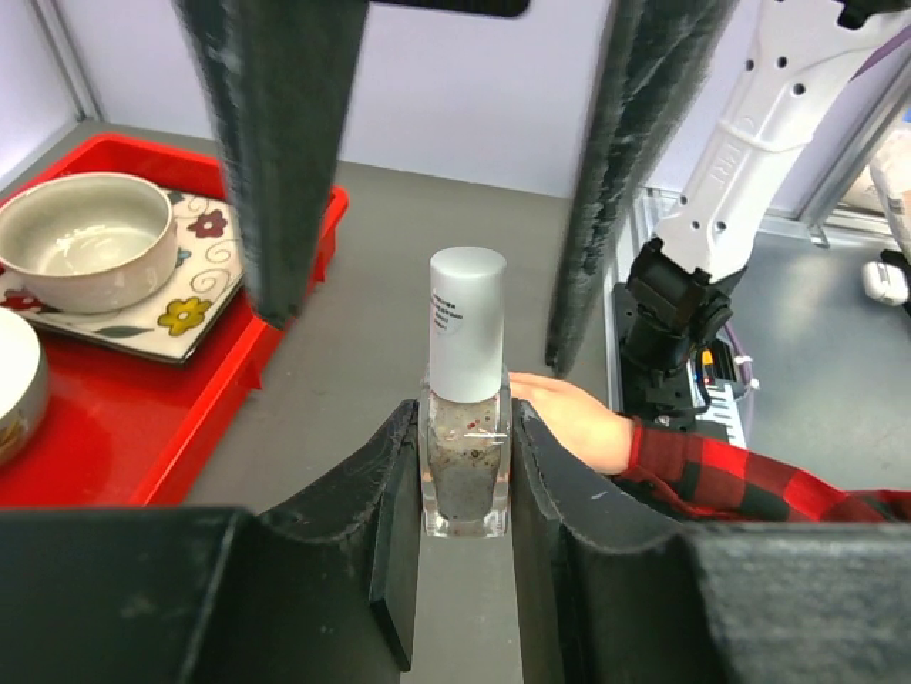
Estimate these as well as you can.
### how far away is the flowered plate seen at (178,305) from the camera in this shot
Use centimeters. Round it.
52 centimeters

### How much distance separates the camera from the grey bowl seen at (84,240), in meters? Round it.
0.54 meters

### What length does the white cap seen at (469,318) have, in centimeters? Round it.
3 centimeters

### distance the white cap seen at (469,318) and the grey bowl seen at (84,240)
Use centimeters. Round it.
58 centimeters

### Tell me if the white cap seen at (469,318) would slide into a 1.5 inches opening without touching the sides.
yes

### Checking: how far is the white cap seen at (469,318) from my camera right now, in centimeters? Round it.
11 centimeters

